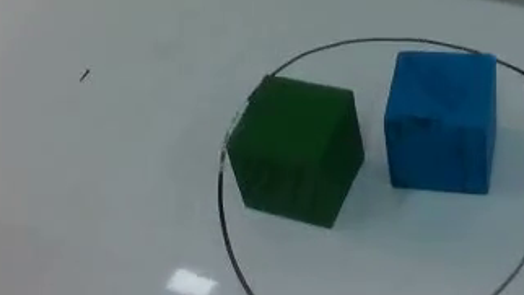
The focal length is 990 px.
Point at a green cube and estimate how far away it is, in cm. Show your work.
Pixel: (293, 145)
Edges: (279, 213), (313, 84)
Apparent span = √((313 - 279)² + (213 - 84)²) = 133 px
Actual span ≈ 6.7 cm
Depth = focal length · actual span / apparent span = 990 · 6.7 / 133 = 49.9 cm
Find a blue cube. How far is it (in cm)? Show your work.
Pixel: (438, 121)
Edges: (440, 52), (440, 189)
Apparent span = 189 - 52 = 137 px
Actual span ≈ 6.8 cm
Depth = focal length · actual span / apparent span = 990 · 6.8 / 137 = 49.1 cm
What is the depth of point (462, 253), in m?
0.472
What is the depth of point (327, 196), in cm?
48.3
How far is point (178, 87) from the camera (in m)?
0.587
